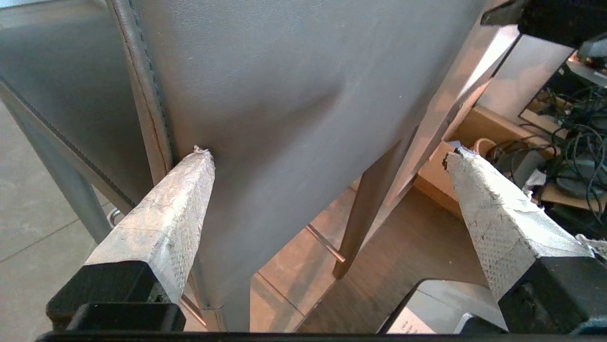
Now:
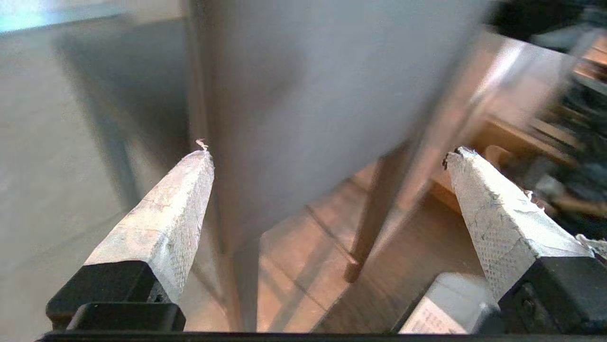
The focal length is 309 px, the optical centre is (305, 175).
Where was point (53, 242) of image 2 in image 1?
[7, 248]
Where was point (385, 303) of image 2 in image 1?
[367, 306]
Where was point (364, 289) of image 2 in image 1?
[345, 290]
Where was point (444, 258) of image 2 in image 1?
[429, 256]
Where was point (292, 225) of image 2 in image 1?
hidden
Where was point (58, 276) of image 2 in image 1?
[12, 285]
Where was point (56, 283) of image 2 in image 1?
[9, 294]
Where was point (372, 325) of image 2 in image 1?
[353, 329]
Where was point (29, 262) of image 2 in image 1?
out of view
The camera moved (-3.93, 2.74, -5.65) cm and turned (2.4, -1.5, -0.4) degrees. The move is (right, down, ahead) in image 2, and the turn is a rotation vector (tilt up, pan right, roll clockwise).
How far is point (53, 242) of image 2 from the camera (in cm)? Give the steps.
In image 1: (7, 248)
Lens distortion: small
With the camera's turn undone = (7, 248) rotated by (-2.4, 1.5, 0.4) degrees = (19, 258)
Parallax in x = 19 - 53 = -34 px
Pixels from centre = 19 - 305 = -286 px
Depth = (focal length × move right - pixels from centre × move ahead) / parallax = (309 × (-3.93) - (-286) × (-5.65)) / (-34) = (-1214.37 - 1615.9) / (-34) = -2830.27 / (-34) = 83.2 cm
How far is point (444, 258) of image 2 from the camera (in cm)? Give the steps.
In image 1: (429, 256)
Lens distortion: small
With the camera's turn undone = (429, 256) rotated by (-2.4, 1.5, 0.4) degrees = (439, 272)
Parallax in y = 272 - 258 = 14 px
Pixels from centre = 272 - 175 = 97 px
Depth = (focal length × move down - pixels from centre × move ahead) / parallax = (309 × 2.74 - 97 × (-5.65)) / 14 = (846.66 - (-548.05)) / 14 = 1394.71 / 14 = 99.6 cm
